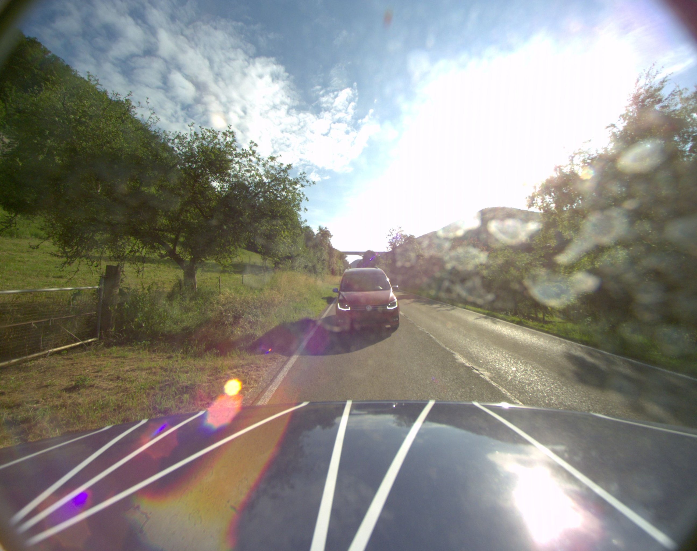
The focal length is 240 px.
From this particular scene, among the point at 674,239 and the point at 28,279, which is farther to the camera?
the point at 28,279

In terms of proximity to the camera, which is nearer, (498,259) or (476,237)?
(498,259)

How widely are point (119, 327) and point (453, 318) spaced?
984 centimetres

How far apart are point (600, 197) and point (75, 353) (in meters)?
16.1

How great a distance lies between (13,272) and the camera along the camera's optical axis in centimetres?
1098

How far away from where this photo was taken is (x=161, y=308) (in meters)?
6.73

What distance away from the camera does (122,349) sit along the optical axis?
208 inches

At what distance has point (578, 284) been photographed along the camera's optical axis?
9.99m

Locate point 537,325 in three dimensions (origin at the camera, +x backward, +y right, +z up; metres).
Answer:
(-12.46, 9.55, -2.40)

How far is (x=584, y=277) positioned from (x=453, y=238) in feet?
40.4

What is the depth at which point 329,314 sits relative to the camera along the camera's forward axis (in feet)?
35.6

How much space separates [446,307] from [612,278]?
580 cm

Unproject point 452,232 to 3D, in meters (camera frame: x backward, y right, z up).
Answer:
(-22.28, 9.31, 4.18)

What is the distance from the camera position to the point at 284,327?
7308mm

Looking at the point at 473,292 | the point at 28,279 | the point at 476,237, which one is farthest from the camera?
the point at 476,237

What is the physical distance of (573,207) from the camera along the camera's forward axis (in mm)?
12823

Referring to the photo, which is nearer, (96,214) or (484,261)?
(96,214)

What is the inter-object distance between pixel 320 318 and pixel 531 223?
13098 millimetres

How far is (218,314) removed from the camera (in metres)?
7.20

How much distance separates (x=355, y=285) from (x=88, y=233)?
773cm

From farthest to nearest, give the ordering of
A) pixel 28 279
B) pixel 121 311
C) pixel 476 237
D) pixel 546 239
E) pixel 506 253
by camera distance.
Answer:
pixel 476 237 → pixel 506 253 → pixel 546 239 → pixel 28 279 → pixel 121 311

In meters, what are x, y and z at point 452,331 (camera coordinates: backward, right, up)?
(-6.91, 2.90, -1.50)

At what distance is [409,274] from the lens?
36900mm
